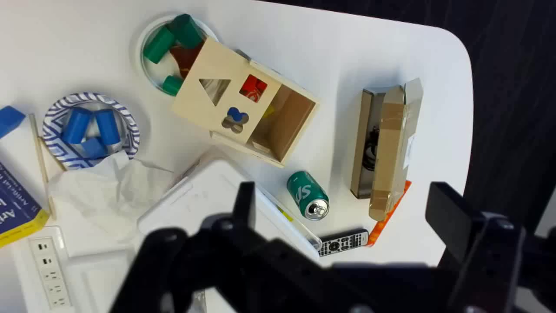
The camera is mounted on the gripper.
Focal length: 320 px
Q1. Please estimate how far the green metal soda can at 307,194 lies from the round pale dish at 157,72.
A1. 0.370 m

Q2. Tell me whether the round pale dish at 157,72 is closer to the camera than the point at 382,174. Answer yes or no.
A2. yes

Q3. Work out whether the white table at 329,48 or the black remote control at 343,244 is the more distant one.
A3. the black remote control

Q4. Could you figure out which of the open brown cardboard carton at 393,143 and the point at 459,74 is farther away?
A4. the point at 459,74

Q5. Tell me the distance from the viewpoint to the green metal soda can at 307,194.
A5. 0.658 m

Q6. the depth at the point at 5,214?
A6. 0.565 m

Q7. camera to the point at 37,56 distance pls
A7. 0.522 m

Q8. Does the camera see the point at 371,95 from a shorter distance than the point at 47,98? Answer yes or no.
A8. no

